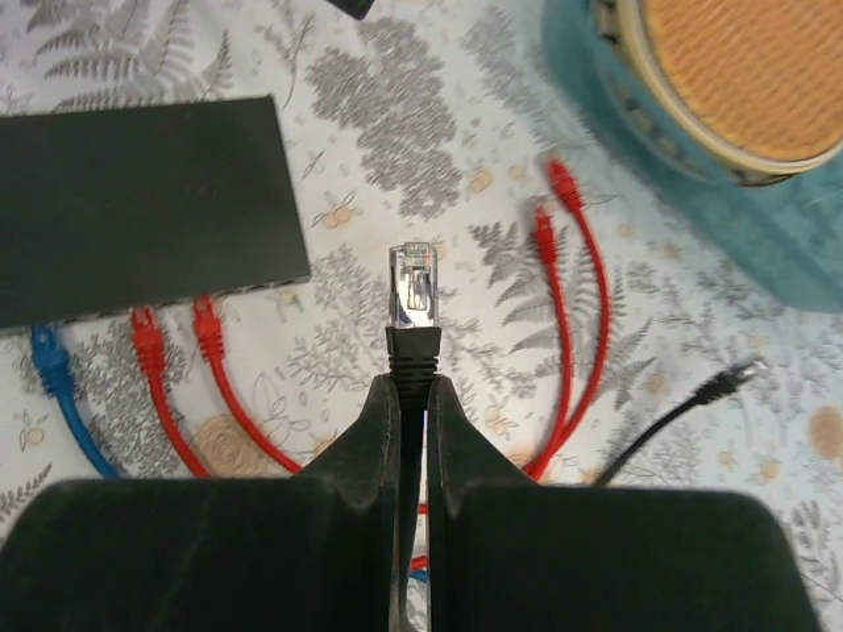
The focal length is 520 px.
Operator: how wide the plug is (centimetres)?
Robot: 1.2 centimetres
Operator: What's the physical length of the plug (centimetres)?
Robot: 2.2 centimetres
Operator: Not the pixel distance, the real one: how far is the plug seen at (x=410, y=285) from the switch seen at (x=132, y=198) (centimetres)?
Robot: 19.1 centimetres
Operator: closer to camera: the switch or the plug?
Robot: the plug
